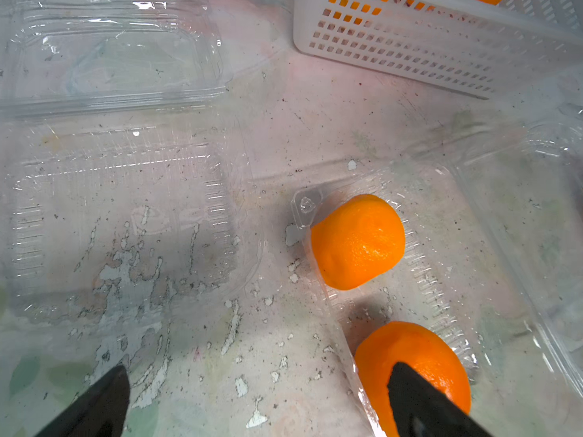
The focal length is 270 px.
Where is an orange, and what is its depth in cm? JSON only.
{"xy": [358, 238], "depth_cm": 18.6}
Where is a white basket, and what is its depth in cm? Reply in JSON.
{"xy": [371, 19], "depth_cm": 25.9}
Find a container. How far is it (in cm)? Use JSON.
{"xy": [111, 49], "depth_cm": 27.2}
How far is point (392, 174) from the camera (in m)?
0.28
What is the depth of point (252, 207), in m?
0.25
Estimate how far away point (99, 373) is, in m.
0.19
